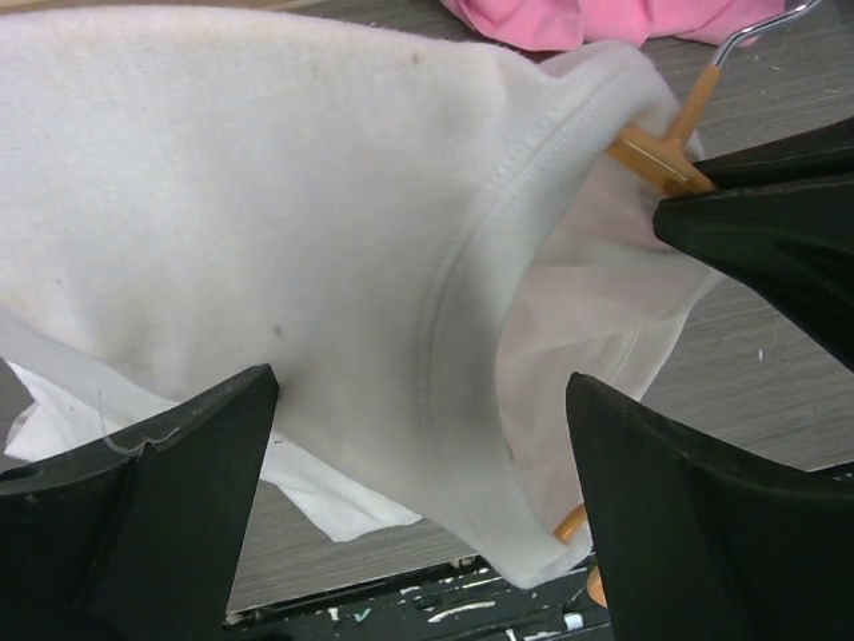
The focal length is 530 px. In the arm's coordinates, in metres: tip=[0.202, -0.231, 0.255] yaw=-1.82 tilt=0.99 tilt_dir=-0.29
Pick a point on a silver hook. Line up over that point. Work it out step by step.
Silver hook: at (769, 27)
Going straight down, the gripper lands at: (419, 382)
Offset right in the picture ≈ 0.280 m
Offset up in the picture ≈ 0.274 m
Picture right, in the arm's axes = (cos(yaw), sin(yaw)) = (cos(-1.82), sin(-1.82)) = (-0.247, -0.969)
Picture up, in the arm's axes = (-sin(yaw), cos(yaw)) = (0.969, -0.247)
Move = offset right × picture right + offset up × picture up = 0.280 × (-0.247, -0.969) + 0.274 × (0.969, -0.247) = (0.196, -0.339) m
Target = tip + move = (0.202, -0.231) + (0.196, -0.339) = (0.398, -0.570) m
Length of the move = √(0.196² + (-0.339)²) = 0.392 m
Lined up before the move (within 0.02 m)? 0.392 ≥ 0.02, so no
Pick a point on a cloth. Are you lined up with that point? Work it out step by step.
Cloth: at (535, 26)
Going straight down, the gripper lands at: (419, 382)
Offset right in the picture ≈ 0.093 m
Offset up in the picture ≈ 0.258 m
Picture right, in the arm's axes = (cos(yaw), sin(yaw)) = (cos(-1.82), sin(-1.82)) = (-0.247, -0.969)
Picture up, in the arm's axes = (-sin(yaw), cos(yaw)) = (0.969, -0.247)
Move = offset right × picture right + offset up × picture up = 0.093 × (-0.247, -0.969) + 0.258 × (0.969, -0.247) = (0.227, -0.154) m
Target = tip + move = (0.202, -0.231) + (0.227, -0.154) = (0.429, -0.385) m
Length of the move = √(0.227² + (-0.154)²) = 0.274 m
Lined up (within 0.02 m)? 0.274 ≥ 0.02, so no
